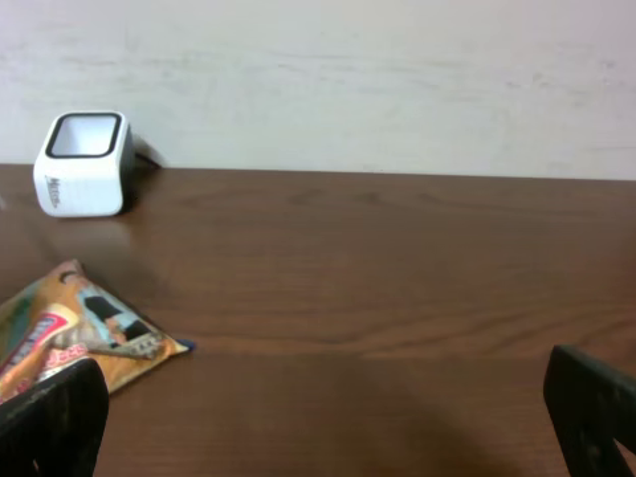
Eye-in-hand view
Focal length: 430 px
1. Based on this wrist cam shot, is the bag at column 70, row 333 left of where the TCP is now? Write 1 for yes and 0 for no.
1
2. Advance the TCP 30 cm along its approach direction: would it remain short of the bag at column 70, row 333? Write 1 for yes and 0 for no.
0
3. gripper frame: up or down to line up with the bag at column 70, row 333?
down
